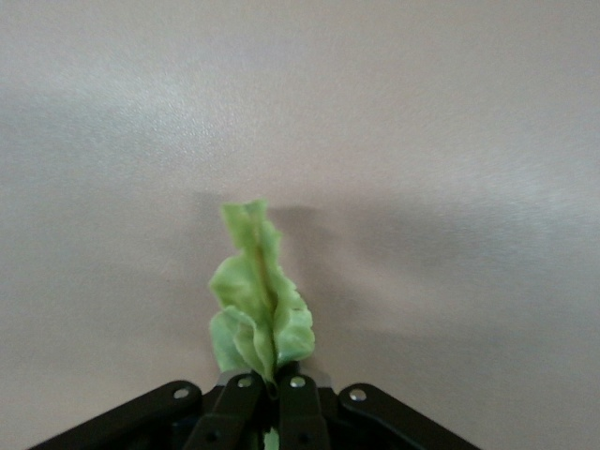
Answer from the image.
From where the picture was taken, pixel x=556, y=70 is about one hundred sixty-two millimetres away.
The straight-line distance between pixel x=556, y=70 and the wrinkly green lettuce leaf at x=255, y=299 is one hundred sixty-six millimetres.
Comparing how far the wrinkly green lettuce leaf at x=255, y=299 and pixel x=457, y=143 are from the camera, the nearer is the wrinkly green lettuce leaf at x=255, y=299.
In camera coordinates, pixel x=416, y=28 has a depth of one hundred sixty millimetres.
